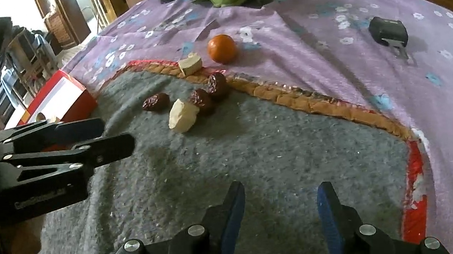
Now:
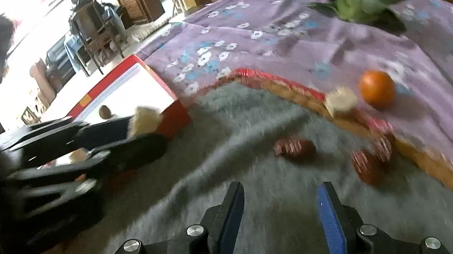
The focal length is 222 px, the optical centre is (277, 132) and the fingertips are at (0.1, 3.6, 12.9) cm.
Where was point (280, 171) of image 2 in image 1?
[148, 120]
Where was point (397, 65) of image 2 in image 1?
[247, 28]
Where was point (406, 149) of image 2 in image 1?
[238, 83]
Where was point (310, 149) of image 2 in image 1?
[165, 99]
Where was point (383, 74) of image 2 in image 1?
[221, 36]
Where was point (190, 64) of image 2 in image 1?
[100, 68]
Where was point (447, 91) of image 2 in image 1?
[289, 37]
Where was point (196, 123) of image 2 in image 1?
[100, 106]
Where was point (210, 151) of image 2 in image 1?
[107, 121]
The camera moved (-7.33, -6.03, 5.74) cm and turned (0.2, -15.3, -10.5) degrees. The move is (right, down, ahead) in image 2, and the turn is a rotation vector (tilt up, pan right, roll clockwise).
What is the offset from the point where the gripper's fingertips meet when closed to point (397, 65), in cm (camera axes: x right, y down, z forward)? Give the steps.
In image 1: (247, 28)
Lens distortion: too large to triangulate
Estimated depth ≈ 20.8 cm
Right of the camera ≈ 13.1 cm
Down from the camera ≈ -7.4 cm
Offset = (right, down, depth) - fingertips = (13.1, -7.4, 20.8) - (0.1, 3.6, 12.9) = (13.0, -11.0, 7.9) cm
Between the fingers? no
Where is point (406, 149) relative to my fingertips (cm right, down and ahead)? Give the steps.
In image 1: (238, 83)
Lens distortion: too large to triangulate
Estimated depth ≈ 15.2 cm
Right of the camera ≈ 10.1 cm
Down from the camera ≈ 1.3 cm
Offset = (right, down, depth) - fingertips = (10.1, 1.3, 15.2) - (0.1, 3.6, 12.9) = (10.0, -2.3, 2.3) cm
Between the fingers? no
